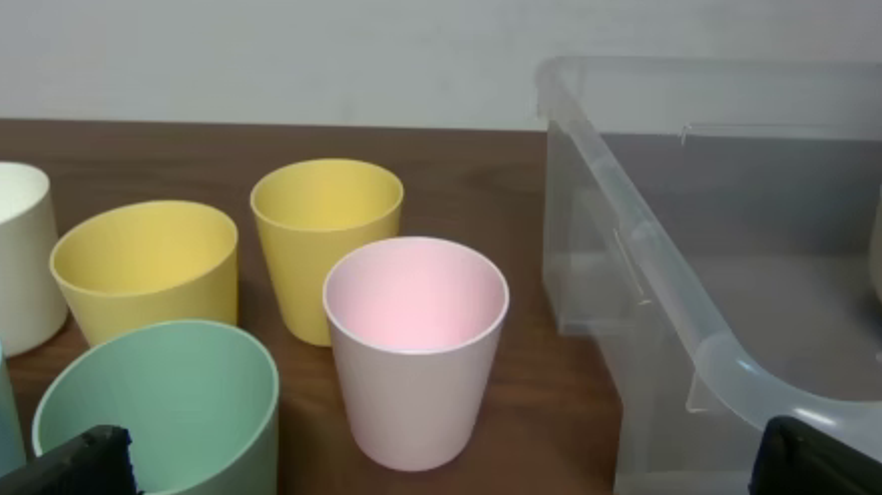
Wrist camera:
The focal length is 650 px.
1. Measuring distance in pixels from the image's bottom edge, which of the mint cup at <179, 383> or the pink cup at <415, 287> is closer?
the mint cup
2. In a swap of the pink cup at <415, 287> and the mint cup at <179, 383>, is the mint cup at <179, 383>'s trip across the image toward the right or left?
right
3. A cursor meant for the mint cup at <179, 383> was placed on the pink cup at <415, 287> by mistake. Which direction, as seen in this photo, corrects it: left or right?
left
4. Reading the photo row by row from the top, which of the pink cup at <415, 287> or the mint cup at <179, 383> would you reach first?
the pink cup
